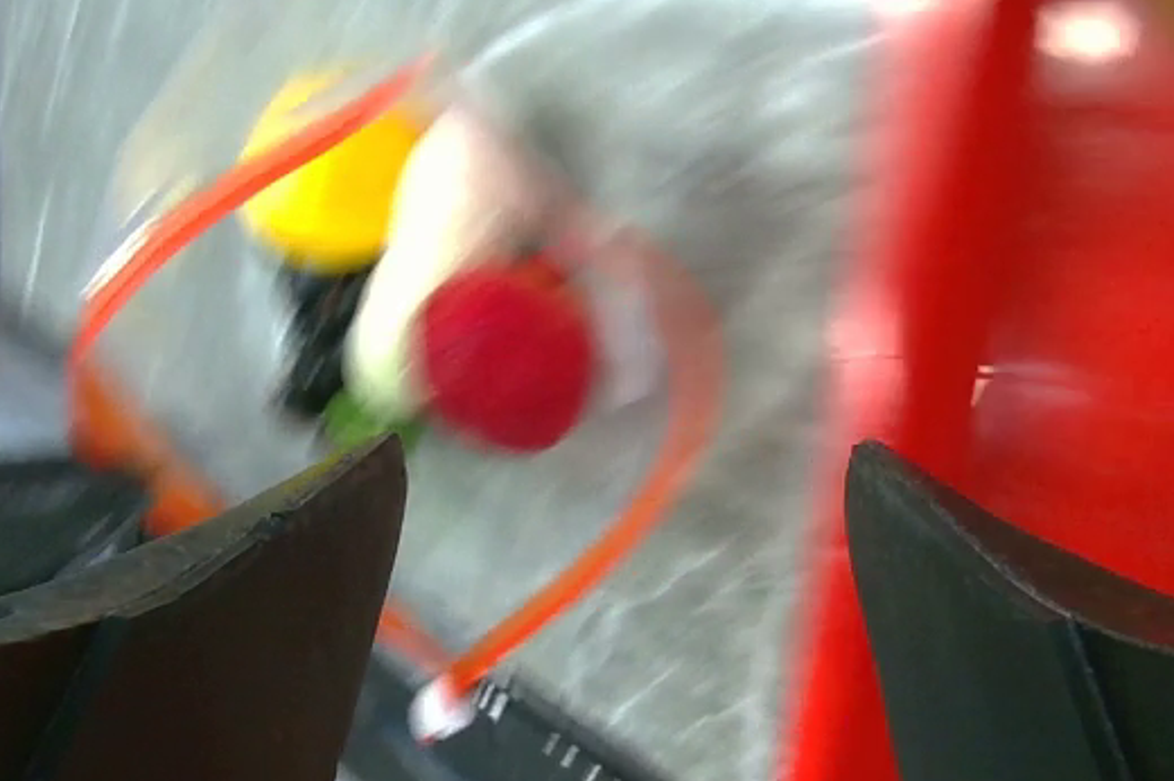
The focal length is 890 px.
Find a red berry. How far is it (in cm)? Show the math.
Location: (509, 353)
Endpoints: (507, 269), (507, 448)
Span in pixels = 448 - 269 = 179 px
True span: about 6.2 cm
Depth = focal length * true span / span in pixels = 890 * 6.2 / 179 = 30.8 cm
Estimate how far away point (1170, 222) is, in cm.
24.6
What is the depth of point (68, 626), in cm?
7.2
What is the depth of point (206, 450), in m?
0.523
